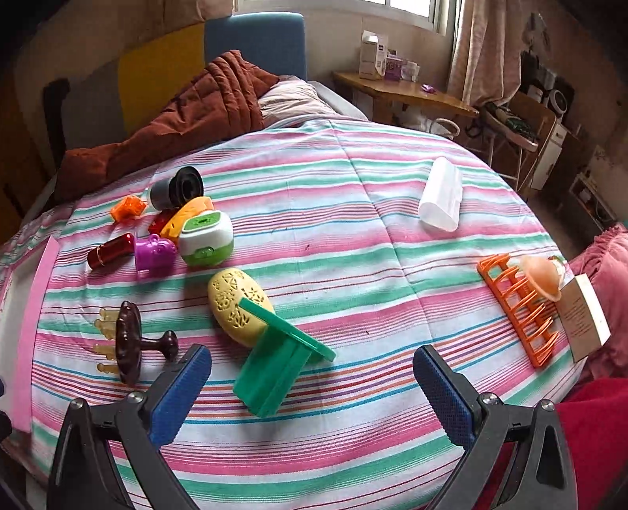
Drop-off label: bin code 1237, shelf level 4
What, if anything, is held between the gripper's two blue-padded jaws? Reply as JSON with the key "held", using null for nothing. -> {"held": null}
So how far away from us is the surface at (x=167, y=458) in this picture? -> about 0.103 metres
distance from camera to the white case at (x=440, y=195)? -> about 0.266 metres
Distance of the white case at (x=440, y=195) relative to the surface at (x=422, y=202)? -> about 0.032 metres
Figure out whether the orange rack at (x=518, y=310) or the brown massage brush at (x=130, y=346) is nearer the camera. -> the brown massage brush
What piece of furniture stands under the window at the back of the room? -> A wooden table
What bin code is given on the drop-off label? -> 1237
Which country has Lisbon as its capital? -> Lisbon is the capital of Portugal.
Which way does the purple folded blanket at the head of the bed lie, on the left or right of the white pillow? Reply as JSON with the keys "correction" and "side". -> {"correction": "The blanket is reddish-brown, not purple", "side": "left"}
